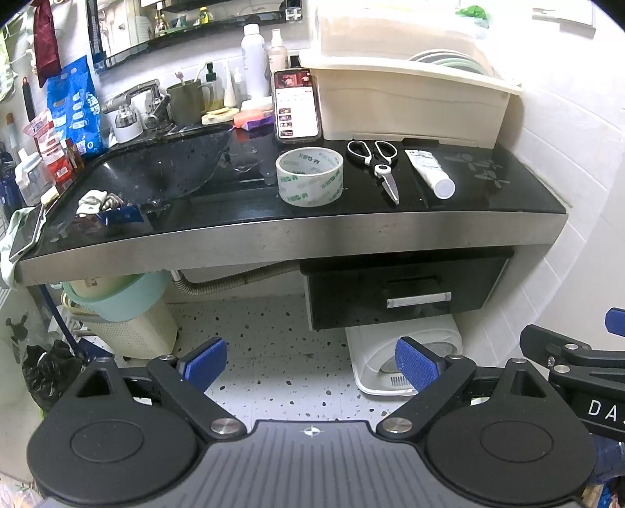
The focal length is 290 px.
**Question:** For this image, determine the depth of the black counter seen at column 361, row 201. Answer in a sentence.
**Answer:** Judging by eye, the black counter seen at column 361, row 201 is 0.357 meters from the camera.

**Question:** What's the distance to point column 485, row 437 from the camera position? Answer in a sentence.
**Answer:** Point column 485, row 437 appears at a camera distance of 0.050 meters.

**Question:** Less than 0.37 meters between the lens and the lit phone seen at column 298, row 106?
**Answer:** no

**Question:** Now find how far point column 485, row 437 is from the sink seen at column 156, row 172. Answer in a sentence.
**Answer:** The direct distance between the sink seen at column 156, row 172 and point column 485, row 437 works out to 0.727 meters.

